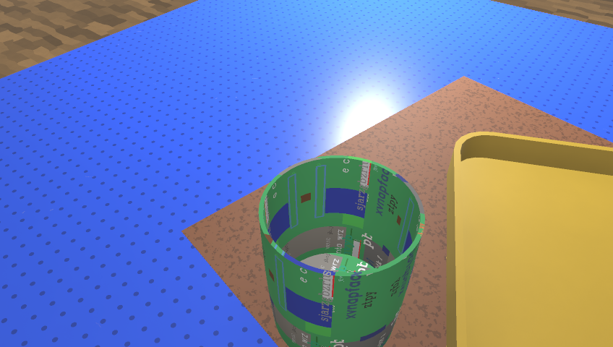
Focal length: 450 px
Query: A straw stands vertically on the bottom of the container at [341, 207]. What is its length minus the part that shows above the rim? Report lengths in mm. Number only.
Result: 88
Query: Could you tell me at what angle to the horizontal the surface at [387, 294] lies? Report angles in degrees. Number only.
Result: 89
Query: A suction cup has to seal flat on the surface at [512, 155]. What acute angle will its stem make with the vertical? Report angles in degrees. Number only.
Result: 90
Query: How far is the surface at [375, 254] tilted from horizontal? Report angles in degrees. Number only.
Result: 87
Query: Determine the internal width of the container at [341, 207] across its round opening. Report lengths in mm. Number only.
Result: 83
